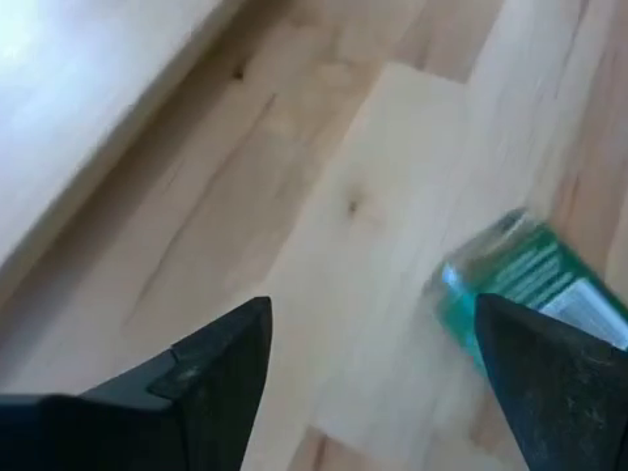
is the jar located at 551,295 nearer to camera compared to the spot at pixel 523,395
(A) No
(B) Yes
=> (A) No
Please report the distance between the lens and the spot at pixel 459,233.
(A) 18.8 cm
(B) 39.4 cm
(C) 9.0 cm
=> (A) 18.8 cm
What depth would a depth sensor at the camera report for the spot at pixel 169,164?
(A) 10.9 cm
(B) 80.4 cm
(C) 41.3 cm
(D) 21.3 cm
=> (D) 21.3 cm
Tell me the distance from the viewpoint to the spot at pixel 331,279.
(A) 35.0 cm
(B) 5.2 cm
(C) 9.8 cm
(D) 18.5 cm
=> (D) 18.5 cm
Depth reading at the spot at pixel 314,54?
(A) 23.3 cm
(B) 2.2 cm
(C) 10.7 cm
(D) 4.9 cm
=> (A) 23.3 cm
